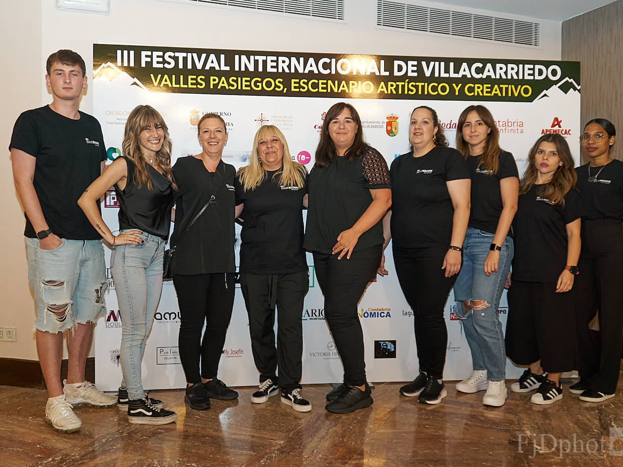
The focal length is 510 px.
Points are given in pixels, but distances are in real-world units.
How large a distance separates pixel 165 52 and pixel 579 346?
3.18m

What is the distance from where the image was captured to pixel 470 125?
3.06m

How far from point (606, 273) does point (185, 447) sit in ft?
8.49

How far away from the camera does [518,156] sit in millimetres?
3554

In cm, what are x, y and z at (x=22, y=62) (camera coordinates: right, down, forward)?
(-195, -115, 342)

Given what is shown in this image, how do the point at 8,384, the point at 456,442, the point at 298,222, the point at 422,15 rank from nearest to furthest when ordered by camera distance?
the point at 456,442
the point at 298,222
the point at 8,384
the point at 422,15

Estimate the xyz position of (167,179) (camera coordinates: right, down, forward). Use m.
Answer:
(-0.78, -0.29, 2.74)

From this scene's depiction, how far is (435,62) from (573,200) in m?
1.27

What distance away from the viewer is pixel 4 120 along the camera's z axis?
11.3ft

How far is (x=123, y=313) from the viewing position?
266cm

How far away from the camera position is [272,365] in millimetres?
3064

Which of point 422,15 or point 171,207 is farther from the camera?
point 422,15

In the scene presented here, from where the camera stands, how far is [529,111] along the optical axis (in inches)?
140

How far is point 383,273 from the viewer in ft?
11.0

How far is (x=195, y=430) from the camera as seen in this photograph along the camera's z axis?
103 inches

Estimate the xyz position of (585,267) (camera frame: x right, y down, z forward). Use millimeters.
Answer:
(1694, 210, 3202)

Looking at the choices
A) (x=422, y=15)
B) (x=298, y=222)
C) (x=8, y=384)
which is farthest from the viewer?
(x=422, y=15)

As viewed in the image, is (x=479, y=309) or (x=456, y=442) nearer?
(x=456, y=442)

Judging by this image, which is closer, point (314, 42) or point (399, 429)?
point (399, 429)

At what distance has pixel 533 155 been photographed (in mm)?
3162

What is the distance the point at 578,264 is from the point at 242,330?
2.17m

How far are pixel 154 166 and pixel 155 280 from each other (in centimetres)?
61

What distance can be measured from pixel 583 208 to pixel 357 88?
1598mm
